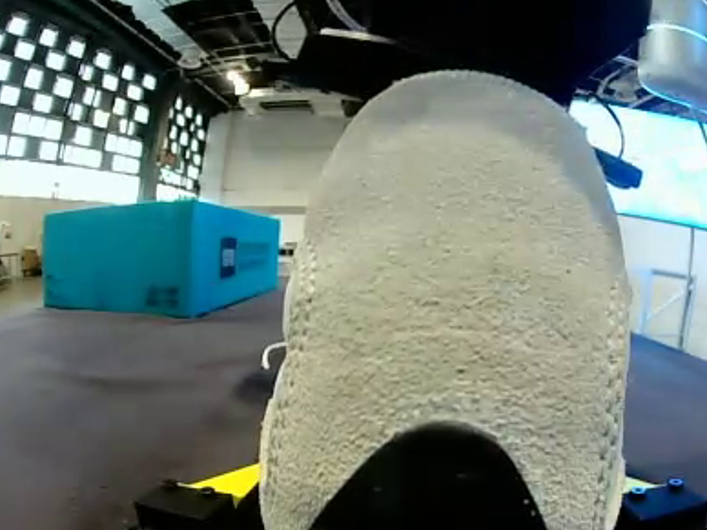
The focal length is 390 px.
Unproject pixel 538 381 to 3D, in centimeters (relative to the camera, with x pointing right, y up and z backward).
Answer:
(2.9, -1.8, -5.4)

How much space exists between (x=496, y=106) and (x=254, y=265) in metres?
0.596

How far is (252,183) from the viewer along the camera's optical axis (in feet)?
21.307

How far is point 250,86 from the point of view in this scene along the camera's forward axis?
6.246 meters

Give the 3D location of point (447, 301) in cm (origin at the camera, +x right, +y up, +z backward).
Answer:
(1.5, -0.6, -6.1)

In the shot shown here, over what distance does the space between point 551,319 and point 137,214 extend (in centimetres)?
48.6

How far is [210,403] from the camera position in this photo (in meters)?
0.207

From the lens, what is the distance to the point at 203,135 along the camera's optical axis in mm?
6609

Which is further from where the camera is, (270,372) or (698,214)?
(698,214)

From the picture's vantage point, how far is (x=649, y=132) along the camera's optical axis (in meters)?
1.566

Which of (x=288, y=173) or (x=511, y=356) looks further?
(x=288, y=173)

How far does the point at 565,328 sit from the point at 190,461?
15.7 centimetres

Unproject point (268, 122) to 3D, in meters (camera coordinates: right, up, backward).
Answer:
(-1.571, 2.539, -6.465)

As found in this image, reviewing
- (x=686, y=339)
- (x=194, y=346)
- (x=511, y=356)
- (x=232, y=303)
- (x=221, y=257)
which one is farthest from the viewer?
(x=686, y=339)

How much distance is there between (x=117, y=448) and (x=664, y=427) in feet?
1.019

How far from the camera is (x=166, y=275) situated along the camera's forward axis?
0.428m

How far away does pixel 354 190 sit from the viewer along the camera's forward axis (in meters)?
0.073

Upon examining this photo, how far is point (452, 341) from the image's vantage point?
0.059 meters

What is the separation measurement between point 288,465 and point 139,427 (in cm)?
15.3

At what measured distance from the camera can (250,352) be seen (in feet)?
1.044

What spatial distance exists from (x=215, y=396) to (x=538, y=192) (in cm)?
21.4

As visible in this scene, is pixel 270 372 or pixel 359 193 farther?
pixel 270 372

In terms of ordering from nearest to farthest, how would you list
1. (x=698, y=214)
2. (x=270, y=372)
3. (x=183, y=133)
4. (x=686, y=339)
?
(x=270, y=372) → (x=698, y=214) → (x=686, y=339) → (x=183, y=133)
